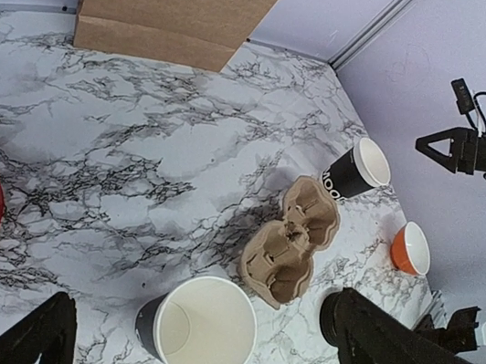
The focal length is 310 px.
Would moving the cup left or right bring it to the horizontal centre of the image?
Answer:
left
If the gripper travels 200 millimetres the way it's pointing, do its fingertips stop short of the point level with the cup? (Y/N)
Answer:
Y
